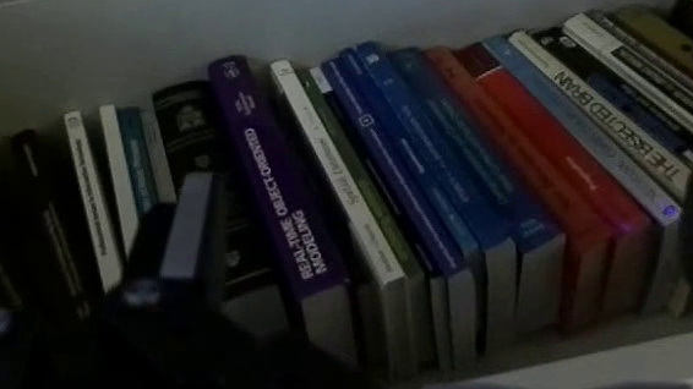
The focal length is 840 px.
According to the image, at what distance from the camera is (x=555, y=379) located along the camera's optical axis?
452 millimetres

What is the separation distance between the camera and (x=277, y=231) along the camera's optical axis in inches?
26.43

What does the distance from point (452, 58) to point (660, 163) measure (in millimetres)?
209

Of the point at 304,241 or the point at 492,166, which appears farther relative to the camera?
the point at 492,166

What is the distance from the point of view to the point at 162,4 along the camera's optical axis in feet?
2.296

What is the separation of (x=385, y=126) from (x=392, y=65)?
0.077 metres

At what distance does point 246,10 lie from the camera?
72.6 centimetres

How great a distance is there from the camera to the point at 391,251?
667mm

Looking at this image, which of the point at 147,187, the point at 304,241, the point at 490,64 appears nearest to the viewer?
the point at 304,241

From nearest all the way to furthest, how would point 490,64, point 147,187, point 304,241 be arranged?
point 304,241 < point 147,187 < point 490,64

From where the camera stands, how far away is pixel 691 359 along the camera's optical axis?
1.492ft

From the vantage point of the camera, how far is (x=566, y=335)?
2.595ft

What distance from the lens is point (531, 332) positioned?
30.76 inches

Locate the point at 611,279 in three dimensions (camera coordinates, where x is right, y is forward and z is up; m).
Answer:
(0.226, 0.746, -0.070)

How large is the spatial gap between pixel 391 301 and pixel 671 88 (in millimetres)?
330

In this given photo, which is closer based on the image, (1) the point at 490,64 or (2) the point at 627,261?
(2) the point at 627,261

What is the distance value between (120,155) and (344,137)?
200mm

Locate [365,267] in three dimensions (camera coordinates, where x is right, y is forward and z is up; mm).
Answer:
(14, 664, -55)

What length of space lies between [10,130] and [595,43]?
1.842 feet

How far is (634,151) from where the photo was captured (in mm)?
738

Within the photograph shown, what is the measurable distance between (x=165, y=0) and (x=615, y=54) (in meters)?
0.422

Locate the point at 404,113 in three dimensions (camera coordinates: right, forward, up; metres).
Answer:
(0.052, 0.751, 0.074)
